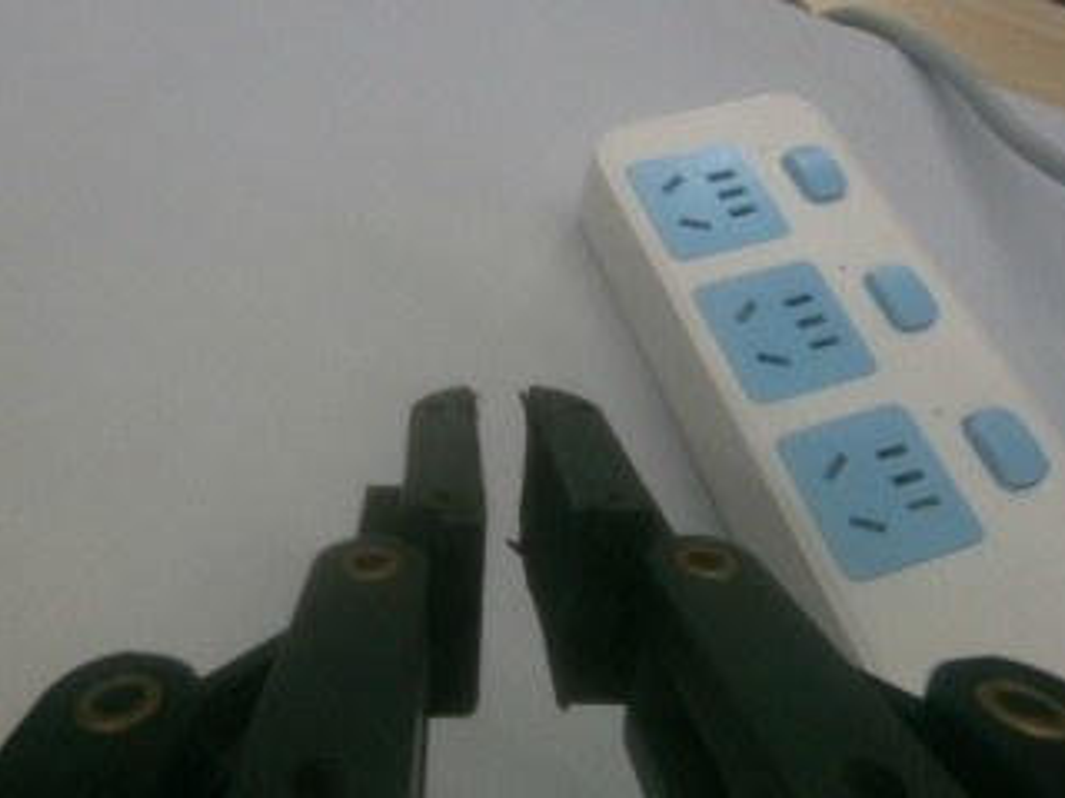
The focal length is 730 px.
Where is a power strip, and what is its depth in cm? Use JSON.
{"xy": [910, 493], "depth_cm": 15.5}
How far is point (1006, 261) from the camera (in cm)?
21.9
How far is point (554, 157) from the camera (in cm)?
23.5
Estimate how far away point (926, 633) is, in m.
0.142
